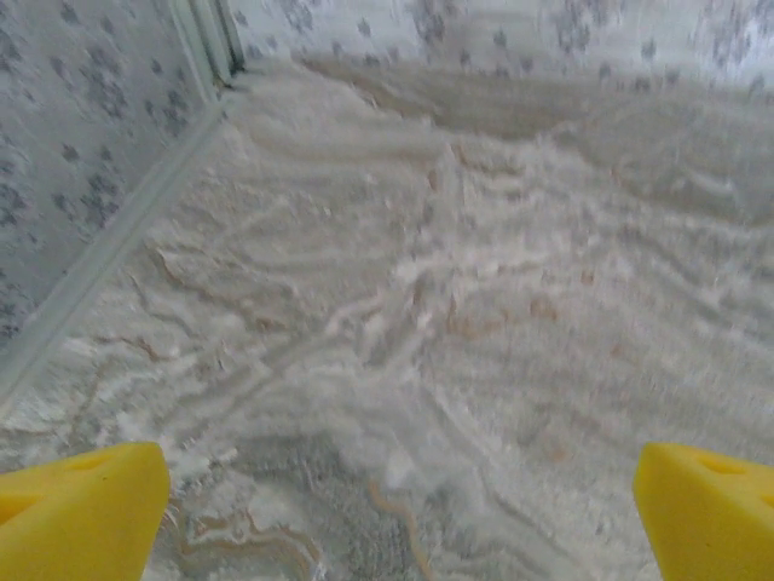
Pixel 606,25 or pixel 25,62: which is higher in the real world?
pixel 25,62
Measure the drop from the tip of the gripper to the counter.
approximately 0.106 meters
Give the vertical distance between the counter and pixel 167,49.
approximately 0.015 meters
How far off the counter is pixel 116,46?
approximately 0.043 meters
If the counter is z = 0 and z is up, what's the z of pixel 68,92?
approximately 0.041 meters
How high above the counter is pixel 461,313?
approximately 0.000 meters
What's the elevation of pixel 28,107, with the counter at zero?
approximately 0.049 meters
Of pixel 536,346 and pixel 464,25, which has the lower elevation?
pixel 536,346
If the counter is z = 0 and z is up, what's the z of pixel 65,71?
approximately 0.051 meters
